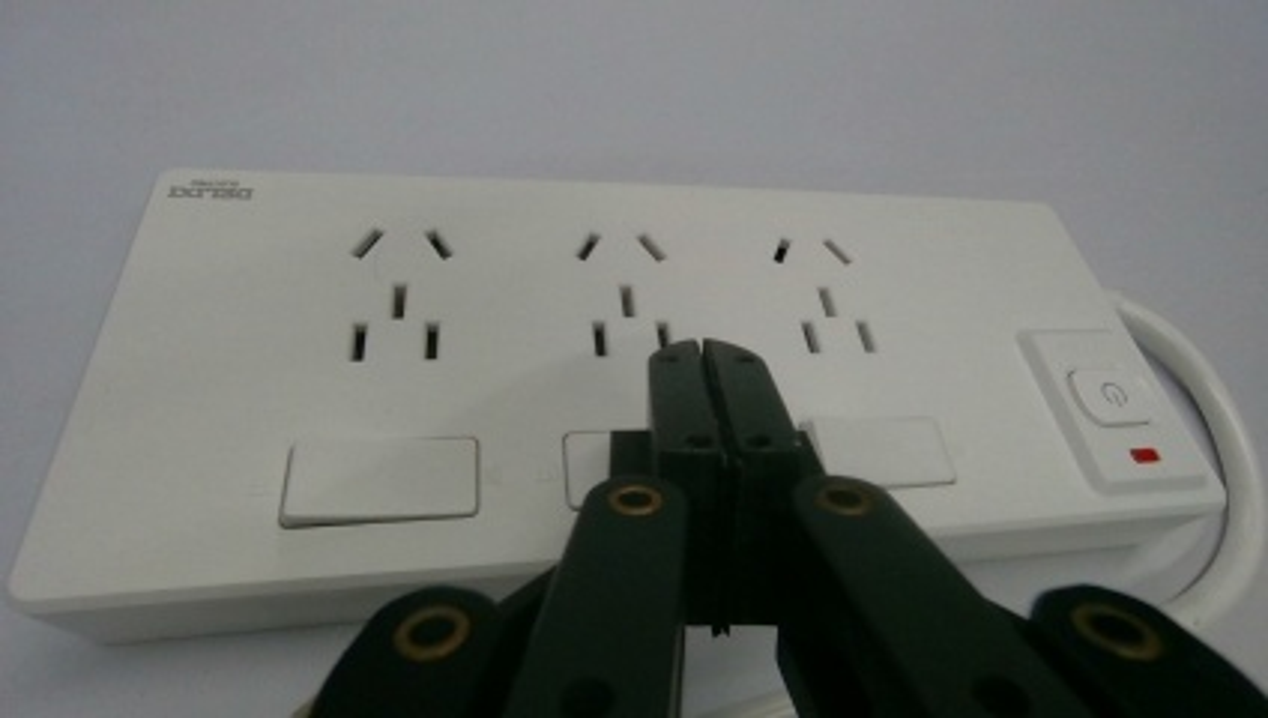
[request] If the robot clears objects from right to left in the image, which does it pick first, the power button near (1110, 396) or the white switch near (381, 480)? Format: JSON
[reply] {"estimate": "the power button"}
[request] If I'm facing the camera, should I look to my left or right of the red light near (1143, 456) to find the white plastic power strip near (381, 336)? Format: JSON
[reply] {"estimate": "right"}
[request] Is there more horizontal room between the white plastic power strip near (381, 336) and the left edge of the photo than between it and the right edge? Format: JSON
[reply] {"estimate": "no"}
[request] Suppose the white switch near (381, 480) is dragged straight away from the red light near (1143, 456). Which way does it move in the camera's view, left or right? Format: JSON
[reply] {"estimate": "left"}
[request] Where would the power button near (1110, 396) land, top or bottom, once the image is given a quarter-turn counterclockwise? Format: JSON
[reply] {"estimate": "top"}
